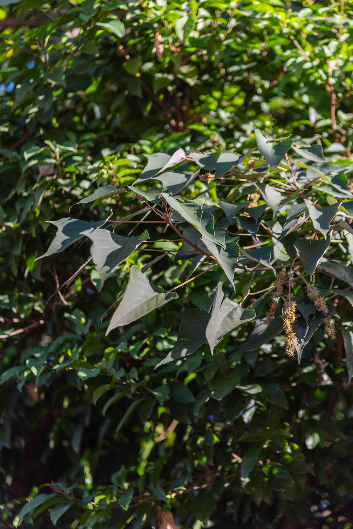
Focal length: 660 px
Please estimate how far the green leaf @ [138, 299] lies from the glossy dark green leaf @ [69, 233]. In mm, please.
123 mm
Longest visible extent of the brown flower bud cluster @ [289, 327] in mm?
74 mm
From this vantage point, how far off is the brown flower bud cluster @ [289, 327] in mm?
867 mm
